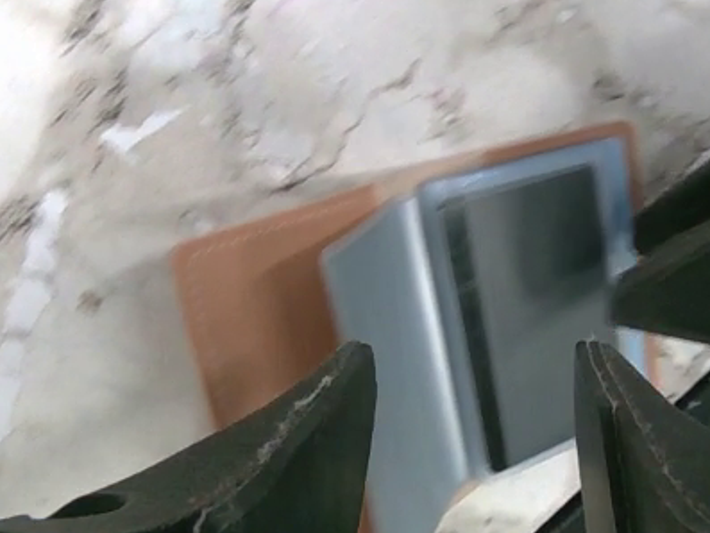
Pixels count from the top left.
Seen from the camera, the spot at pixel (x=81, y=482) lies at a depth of 20.1cm.
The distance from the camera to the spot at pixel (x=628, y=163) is 25.3cm.
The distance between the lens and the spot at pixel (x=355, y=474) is 13.2cm.
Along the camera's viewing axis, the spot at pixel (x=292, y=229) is 20.8cm out.
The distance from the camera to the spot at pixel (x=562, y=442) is 24.4cm.
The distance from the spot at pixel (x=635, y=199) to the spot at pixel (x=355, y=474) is 16.8cm.
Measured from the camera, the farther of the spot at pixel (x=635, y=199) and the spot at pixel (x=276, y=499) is the spot at pixel (x=635, y=199).
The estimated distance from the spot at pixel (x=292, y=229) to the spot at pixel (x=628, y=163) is 12.0cm.
